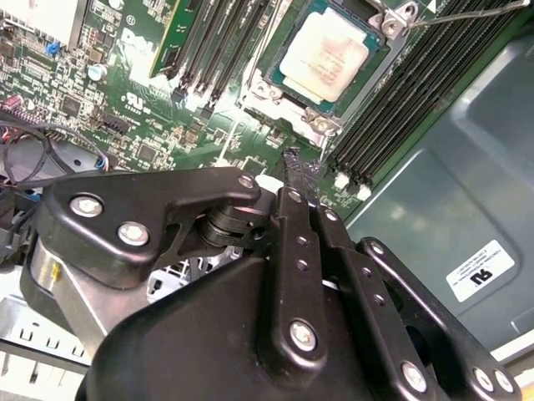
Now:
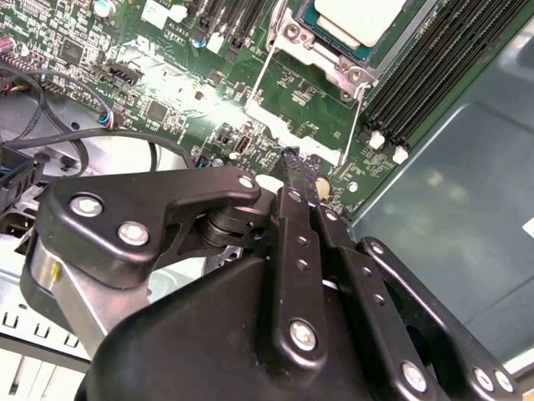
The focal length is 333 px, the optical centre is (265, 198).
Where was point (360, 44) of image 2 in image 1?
[323, 100]
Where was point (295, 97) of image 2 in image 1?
[269, 141]
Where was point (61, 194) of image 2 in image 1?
on the gripper
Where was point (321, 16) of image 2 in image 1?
[286, 77]
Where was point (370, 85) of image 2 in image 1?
[334, 133]
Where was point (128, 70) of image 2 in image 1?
[120, 120]
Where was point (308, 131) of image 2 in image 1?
hidden
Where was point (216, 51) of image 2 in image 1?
[194, 109]
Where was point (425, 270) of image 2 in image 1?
hidden
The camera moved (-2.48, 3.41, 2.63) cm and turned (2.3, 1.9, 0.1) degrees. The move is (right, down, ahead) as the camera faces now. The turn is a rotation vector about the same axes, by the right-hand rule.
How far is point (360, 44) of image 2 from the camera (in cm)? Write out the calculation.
Match in image 1: (323, 100)
Lens distortion: small
Without the rotation = (323, 100) rotated by (-2.3, -1.9, -0.1) degrees = (311, 115)
Disparity in y = 115 - 44 = 71 px
Pixels from centre = 115 - 198 = -83 px
Depth = (focal length * move down - pixels from centre * move ahead) / disparity = (333 * 3.41 - (-83) * 2.63) / 71 = (1135.53 - (-218.29)) / 71 = 1353.82 / 71 = 19.1 cm
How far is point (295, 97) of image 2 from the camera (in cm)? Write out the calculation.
Match in image 1: (269, 141)
Lens distortion: small
Without the rotation = (269, 141) rotated by (-2.3, -1.9, -0.1) degrees = (258, 155)
Disparity in y = 155 - 97 = 58 px
Pixels from centre = 155 - 198 = -43 px
Depth = (focal length * move down - pixels from centre * move ahead) / disparity = (333 * 3.41 - (-43) * 2.63) / 58 = (1135.53 - (-113.09)) / 58 = 1248.62 / 58 = 21.5 cm
